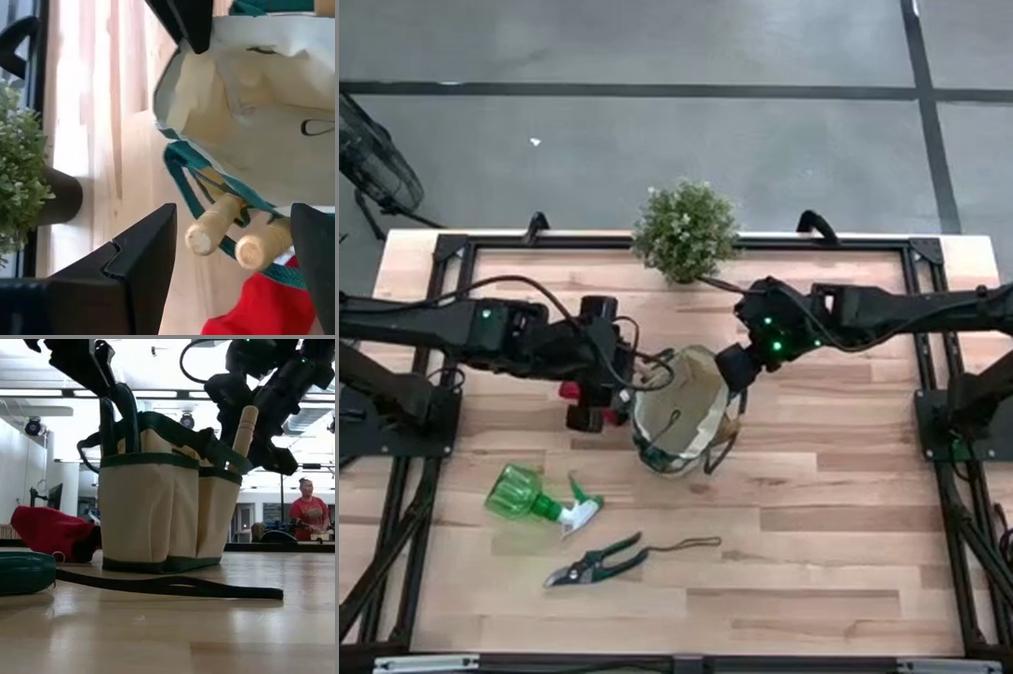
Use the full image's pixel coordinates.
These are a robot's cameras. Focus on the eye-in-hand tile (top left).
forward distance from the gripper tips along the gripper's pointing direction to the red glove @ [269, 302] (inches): 3.6
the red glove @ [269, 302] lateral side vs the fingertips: right
